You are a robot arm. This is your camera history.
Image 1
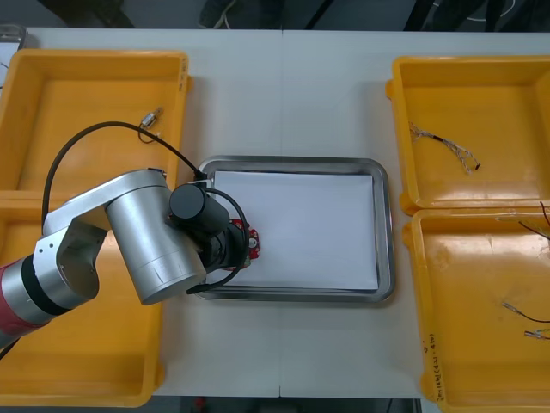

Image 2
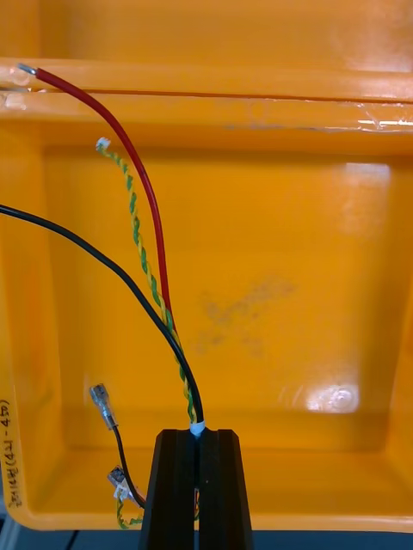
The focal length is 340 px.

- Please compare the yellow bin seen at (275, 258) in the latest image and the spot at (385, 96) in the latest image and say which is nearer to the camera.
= spot at (385, 96) in the latest image
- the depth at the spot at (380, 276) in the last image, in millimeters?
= 286
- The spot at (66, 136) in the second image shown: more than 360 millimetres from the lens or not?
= Nope
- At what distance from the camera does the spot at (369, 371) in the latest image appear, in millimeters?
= 306
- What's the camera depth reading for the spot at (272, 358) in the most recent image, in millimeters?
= 300
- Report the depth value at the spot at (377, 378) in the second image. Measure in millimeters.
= 308
